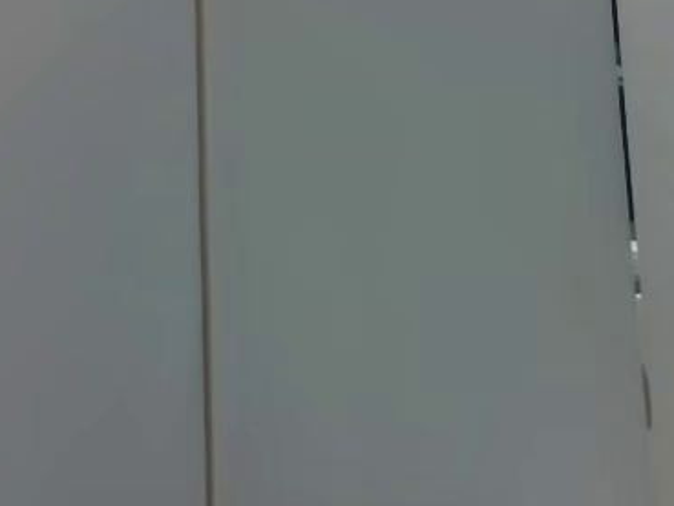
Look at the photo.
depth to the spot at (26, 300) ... 0.37 m
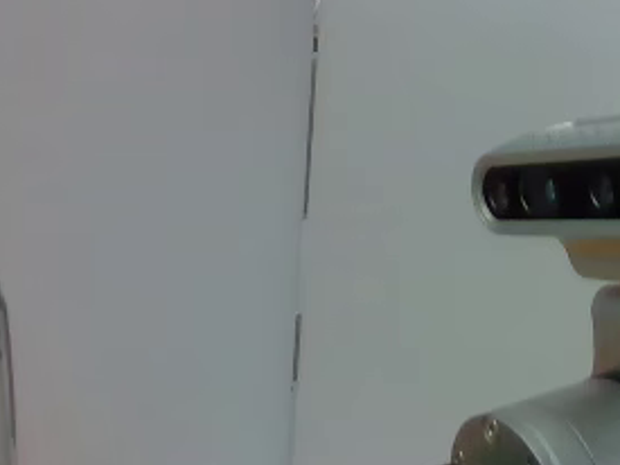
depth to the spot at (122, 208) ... 0.71 m
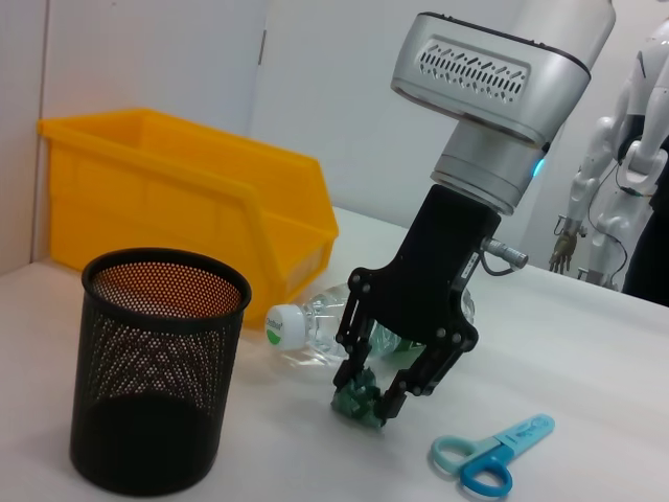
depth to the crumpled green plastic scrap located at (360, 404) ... 0.41 m
